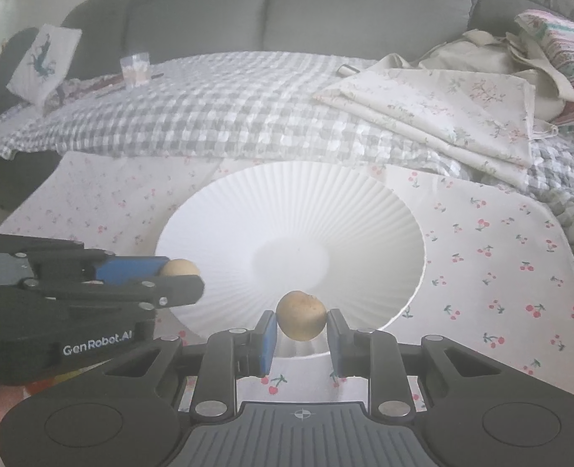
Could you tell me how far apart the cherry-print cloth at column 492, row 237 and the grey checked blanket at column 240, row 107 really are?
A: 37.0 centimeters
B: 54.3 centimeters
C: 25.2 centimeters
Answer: A
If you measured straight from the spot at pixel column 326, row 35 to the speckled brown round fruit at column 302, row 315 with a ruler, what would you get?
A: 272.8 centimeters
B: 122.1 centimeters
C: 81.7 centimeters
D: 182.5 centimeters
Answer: C
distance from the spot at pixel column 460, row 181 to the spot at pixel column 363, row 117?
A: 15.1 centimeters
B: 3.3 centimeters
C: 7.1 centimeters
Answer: A
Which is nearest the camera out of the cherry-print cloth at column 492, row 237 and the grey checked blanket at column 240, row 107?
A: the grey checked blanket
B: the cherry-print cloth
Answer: B
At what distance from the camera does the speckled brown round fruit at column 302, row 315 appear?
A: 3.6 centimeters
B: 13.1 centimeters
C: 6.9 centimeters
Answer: B
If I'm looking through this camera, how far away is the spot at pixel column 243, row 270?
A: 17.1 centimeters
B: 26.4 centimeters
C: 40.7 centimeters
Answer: B
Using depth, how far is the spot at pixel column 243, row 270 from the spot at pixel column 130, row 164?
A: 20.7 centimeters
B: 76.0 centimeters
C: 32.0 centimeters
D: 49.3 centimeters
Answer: C
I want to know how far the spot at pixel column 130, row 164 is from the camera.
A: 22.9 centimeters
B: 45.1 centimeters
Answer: B
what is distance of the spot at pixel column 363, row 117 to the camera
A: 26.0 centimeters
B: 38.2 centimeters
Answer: B
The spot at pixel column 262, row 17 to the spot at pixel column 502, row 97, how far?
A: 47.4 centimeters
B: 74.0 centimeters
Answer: B
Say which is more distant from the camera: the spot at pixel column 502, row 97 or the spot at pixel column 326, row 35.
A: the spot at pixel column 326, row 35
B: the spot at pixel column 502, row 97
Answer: A
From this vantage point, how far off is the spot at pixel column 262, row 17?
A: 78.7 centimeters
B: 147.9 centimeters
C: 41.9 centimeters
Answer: A
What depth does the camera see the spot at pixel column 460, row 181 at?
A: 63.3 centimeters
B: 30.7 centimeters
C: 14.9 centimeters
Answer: B
